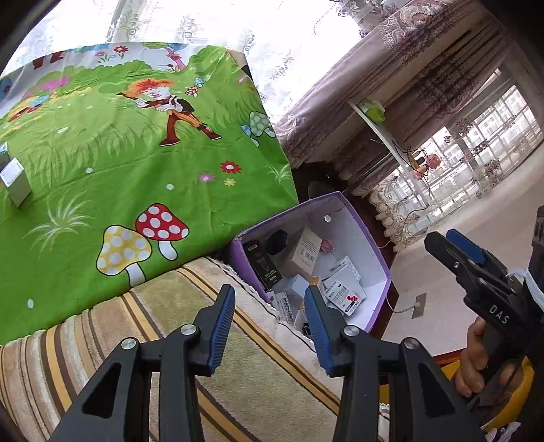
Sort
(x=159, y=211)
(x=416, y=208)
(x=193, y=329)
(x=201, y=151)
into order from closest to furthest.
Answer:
(x=193, y=329), (x=159, y=211), (x=201, y=151), (x=416, y=208)

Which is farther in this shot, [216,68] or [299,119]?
[299,119]

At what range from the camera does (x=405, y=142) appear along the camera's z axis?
120.7cm

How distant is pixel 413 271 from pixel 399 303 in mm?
313

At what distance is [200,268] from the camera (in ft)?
0.68

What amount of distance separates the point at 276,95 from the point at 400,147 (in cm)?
81.1

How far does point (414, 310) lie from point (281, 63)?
1.64 m

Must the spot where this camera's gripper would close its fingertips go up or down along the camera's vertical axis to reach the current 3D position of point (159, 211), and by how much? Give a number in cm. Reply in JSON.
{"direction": "up", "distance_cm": 6.2}

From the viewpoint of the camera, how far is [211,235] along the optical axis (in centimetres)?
24.5

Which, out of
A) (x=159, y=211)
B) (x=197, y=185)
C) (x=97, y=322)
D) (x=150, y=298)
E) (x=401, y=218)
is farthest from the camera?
(x=401, y=218)

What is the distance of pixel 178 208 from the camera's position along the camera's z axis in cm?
23.7

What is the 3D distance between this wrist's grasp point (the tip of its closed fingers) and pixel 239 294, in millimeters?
65

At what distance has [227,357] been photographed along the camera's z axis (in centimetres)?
12.3

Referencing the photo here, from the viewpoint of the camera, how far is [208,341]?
0.239 ft

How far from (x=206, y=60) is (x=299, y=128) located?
27.71 inches

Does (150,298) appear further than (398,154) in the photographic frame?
No

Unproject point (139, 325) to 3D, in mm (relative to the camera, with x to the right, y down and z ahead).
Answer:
(-92, 64, 119)

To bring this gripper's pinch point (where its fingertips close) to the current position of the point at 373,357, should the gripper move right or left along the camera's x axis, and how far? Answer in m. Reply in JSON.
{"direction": "right", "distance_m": 0.038}

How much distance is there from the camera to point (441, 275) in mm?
1142

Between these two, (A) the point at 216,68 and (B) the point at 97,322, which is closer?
(B) the point at 97,322

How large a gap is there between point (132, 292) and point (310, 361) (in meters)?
0.17

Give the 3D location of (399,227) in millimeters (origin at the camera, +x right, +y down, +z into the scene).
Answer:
(1134, -61, 1555)

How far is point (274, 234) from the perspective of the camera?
390mm

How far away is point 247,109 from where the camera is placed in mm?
355

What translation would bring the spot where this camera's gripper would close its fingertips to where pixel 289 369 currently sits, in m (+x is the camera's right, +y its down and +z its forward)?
(0.016, 0.064, 0.000)

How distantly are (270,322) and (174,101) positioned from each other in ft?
1.39

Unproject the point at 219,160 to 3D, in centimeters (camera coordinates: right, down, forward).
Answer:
(-7.6, -11.7, 31.1)
